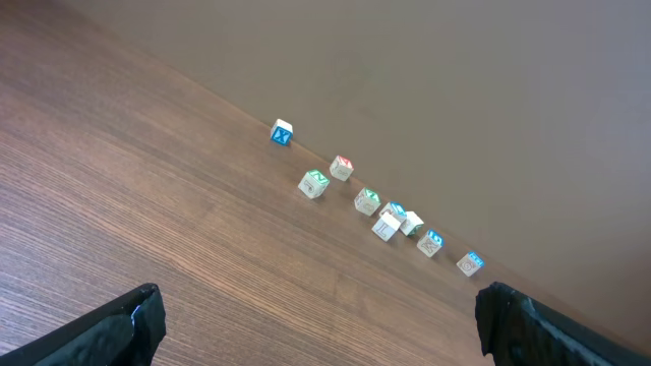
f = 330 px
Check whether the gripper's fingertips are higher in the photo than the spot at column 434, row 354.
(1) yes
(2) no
1
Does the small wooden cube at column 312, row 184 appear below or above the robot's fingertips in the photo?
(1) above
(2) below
1
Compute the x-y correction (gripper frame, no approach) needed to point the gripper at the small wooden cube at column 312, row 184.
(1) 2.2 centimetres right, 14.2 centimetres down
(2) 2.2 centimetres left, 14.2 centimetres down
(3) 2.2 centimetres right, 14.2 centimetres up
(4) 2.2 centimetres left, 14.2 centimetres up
2
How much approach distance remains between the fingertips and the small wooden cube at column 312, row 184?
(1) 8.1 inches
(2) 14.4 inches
2
